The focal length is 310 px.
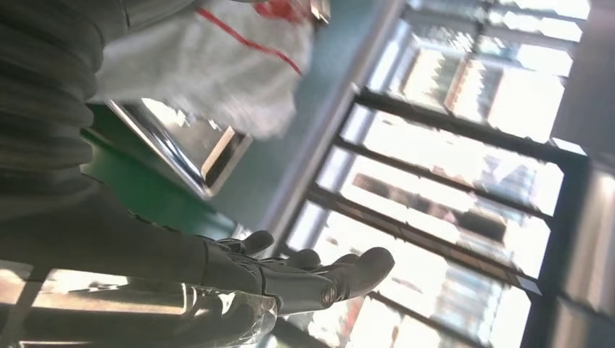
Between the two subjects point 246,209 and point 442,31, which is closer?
point 246,209

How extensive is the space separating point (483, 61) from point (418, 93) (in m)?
0.565

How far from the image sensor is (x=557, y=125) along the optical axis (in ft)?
6.395

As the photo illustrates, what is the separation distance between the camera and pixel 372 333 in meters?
2.112

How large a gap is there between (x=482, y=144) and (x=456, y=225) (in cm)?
66.3

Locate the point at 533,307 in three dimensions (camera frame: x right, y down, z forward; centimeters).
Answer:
(138.1, 78.9, 187.9)

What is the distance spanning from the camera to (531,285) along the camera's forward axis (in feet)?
6.335

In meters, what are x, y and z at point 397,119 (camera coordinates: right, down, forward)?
(0.775, -0.505, 2.668)

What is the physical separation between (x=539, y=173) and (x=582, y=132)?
0.371 meters

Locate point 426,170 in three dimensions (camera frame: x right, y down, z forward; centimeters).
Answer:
(93.1, -6.4, 242.5)

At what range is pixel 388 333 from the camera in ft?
6.844

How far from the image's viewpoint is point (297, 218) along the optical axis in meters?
2.528

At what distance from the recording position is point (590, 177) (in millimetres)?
2039

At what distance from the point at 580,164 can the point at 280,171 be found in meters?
2.343

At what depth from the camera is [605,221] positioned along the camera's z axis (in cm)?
193.1

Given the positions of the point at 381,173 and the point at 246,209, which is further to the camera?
the point at 381,173

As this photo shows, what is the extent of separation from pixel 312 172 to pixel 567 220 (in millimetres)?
1786

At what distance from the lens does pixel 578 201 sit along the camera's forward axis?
201.5 centimetres

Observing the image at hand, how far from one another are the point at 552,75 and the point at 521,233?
1.282m

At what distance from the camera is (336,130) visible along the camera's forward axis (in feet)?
9.004
